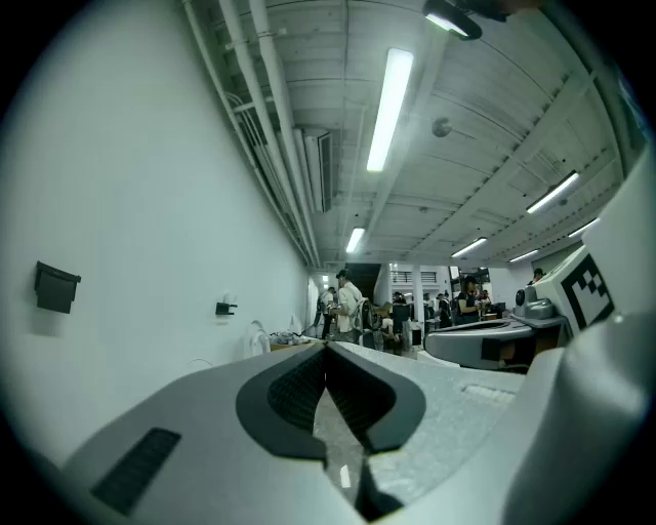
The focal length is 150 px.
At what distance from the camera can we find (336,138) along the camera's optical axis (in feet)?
4.887

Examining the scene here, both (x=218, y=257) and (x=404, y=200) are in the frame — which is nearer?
(x=218, y=257)

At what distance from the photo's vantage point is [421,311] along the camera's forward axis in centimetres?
396.3

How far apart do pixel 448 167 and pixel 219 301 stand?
123.61 inches

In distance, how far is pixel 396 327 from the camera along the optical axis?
12.886ft

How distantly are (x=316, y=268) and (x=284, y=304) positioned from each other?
6.903 feet

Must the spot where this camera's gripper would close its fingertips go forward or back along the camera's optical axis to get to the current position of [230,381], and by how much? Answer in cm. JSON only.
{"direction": "back", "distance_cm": 5.8}

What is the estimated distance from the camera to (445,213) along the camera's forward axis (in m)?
2.637

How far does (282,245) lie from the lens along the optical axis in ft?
9.130

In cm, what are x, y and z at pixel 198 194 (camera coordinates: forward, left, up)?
(83.8, 88.6, 47.5)

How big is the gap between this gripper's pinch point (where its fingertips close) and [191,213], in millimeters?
1197

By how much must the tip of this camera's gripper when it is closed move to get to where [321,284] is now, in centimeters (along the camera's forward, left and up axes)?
(472.6, 18.1, -62.8)

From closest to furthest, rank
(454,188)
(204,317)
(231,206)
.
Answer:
(204,317), (231,206), (454,188)

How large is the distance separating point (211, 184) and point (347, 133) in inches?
57.78

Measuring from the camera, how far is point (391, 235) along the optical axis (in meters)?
3.651

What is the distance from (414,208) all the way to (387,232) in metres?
0.980

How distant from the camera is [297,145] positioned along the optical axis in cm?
132.2

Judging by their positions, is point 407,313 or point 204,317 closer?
point 204,317

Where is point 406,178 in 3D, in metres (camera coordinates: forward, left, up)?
(2.006, -1.190, 1.259)

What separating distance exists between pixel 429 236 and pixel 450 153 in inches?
94.77

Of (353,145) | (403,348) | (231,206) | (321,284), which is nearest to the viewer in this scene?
(231,206)

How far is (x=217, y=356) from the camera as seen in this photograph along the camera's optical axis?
1.009 meters

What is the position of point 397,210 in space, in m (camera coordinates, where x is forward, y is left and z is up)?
(2.763, -1.358, 1.011)

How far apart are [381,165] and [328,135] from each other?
640 mm

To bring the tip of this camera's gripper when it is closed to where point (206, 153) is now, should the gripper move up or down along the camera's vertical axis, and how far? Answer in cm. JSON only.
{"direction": "up", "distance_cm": 85.9}

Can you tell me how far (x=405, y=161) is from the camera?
172.0 cm
